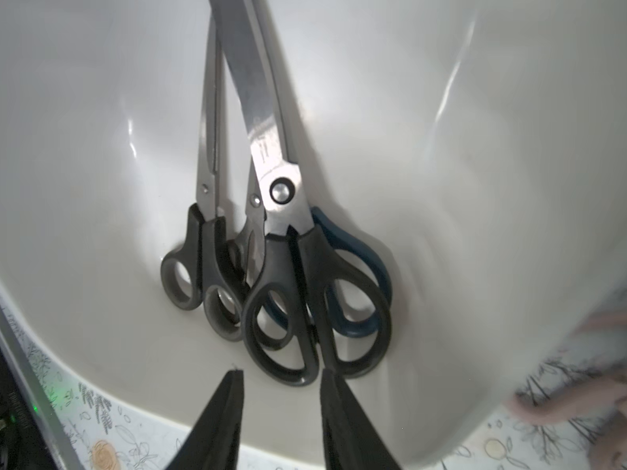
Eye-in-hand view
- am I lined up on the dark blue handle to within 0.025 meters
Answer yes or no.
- no
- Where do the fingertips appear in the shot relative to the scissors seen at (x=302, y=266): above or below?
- below
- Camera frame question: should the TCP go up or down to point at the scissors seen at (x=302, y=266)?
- up
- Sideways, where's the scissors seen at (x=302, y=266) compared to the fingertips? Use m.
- 0.008 meters right
